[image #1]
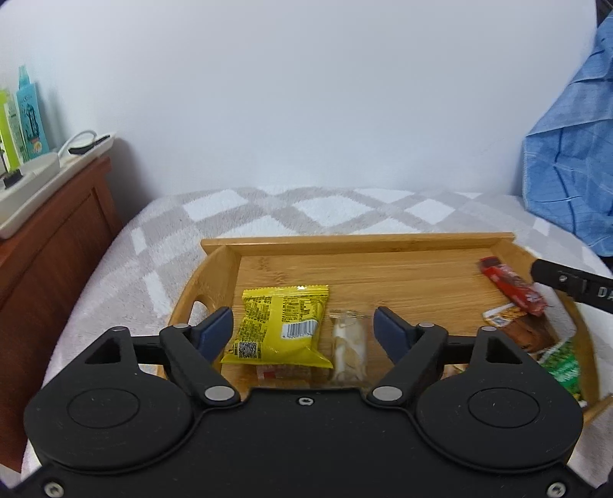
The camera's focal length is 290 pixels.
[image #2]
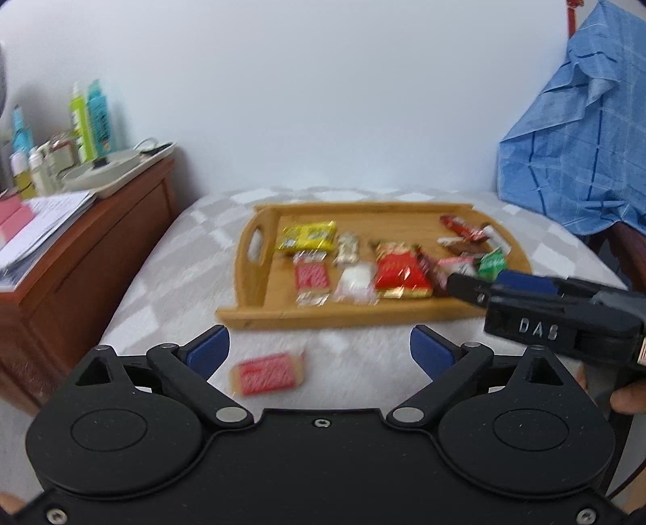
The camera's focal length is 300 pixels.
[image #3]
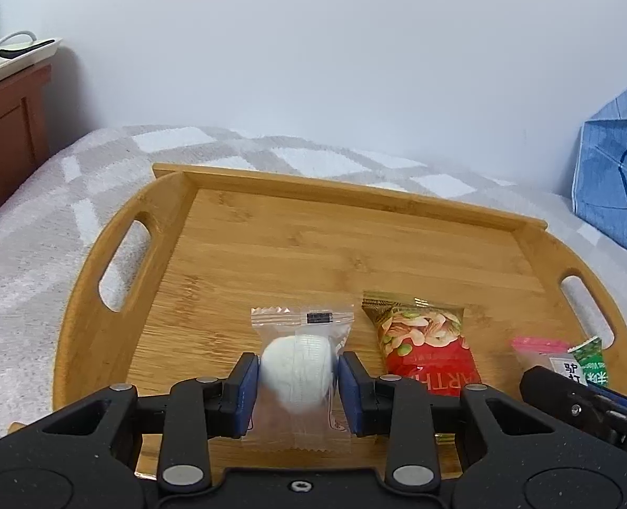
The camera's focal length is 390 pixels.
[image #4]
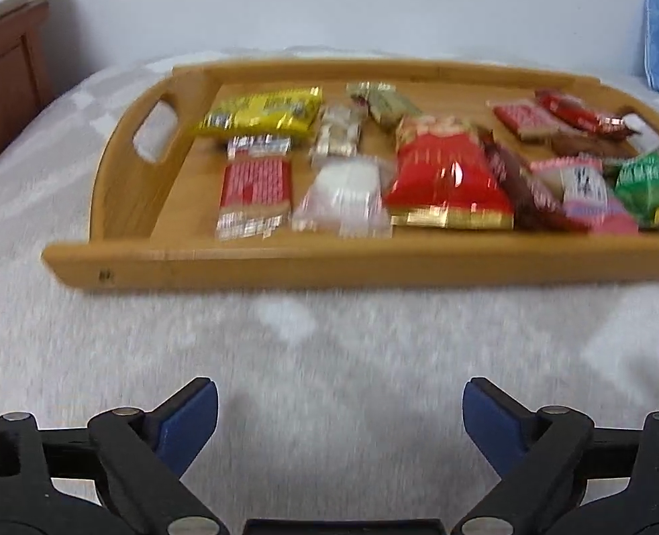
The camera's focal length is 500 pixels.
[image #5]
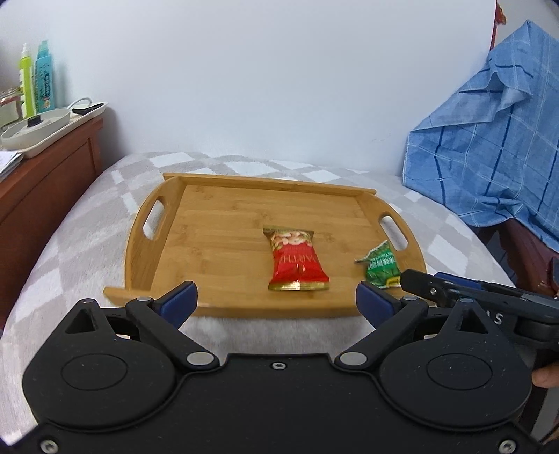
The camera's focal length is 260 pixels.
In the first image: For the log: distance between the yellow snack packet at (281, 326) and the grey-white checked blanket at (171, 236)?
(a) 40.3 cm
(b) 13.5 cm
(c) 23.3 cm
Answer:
(c)
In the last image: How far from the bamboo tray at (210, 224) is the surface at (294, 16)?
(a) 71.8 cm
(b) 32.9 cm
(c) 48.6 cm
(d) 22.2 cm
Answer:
(c)
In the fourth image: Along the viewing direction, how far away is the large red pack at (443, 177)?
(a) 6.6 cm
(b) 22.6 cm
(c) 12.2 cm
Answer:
(b)
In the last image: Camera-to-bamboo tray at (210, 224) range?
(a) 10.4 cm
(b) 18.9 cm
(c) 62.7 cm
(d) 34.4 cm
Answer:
(d)
